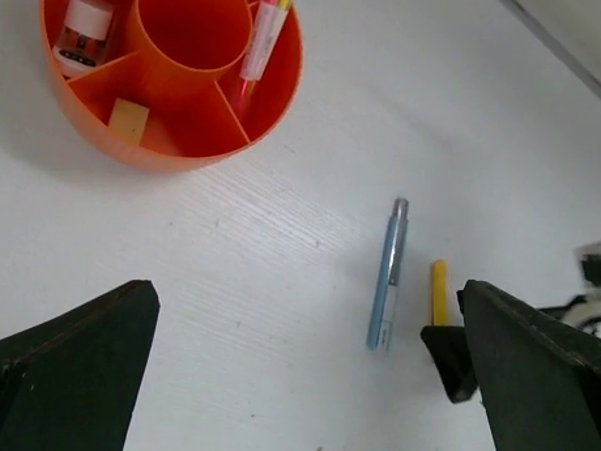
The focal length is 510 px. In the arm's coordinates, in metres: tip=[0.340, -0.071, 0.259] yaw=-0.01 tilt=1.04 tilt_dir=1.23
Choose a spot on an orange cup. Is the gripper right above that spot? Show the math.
Orange cup: at (190, 18)
Going straight down, the gripper lands at: (154, 277)
Offset right in the picture ≈ 0.003 m
Offset up in the picture ≈ 0.156 m
Picture right, in the arm's axes = (cos(yaw), sin(yaw)) = (cos(-0.01), sin(-0.01)) = (1.000, -0.010)
Picture up, in the arm's axes = (-sin(yaw), cos(yaw)) = (0.010, 1.000)
Move = offset right × picture right + offset up × picture up = 0.003 × (1.000, -0.010) + 0.156 × (0.010, 1.000) = (0.005, 0.156) m
Goal = tip + move = (0.340, -0.071) + (0.005, 0.156) = (0.345, 0.085) m
Distance to move = √(0.005² + 0.156²) = 0.156 m
Lined up (within 0.02 m)? 0.156 ≥ 0.02, so no
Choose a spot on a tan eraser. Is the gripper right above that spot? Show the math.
Tan eraser: at (129, 116)
Going straight down, the gripper lands at: (154, 277)
Offset right in the picture ≈ -0.025 m
Offset up in the picture ≈ 0.103 m
Picture right, in the arm's axes = (cos(yaw), sin(yaw)) = (cos(-0.01), sin(-0.01)) = (1.000, -0.010)
Picture up, in the arm's axes = (-sin(yaw), cos(yaw)) = (0.010, 1.000)
Move = offset right × picture right + offset up × picture up = -0.025 × (1.000, -0.010) + 0.103 × (0.010, 1.000) = (-0.024, 0.103) m
Goal = tip + move = (0.340, -0.071) + (-0.024, 0.103) = (0.316, 0.032) m
Distance to move = √((-0.024)² + 0.103²) = 0.106 m
Lined up (within 0.02 m)? 0.106 ≥ 0.02, so no
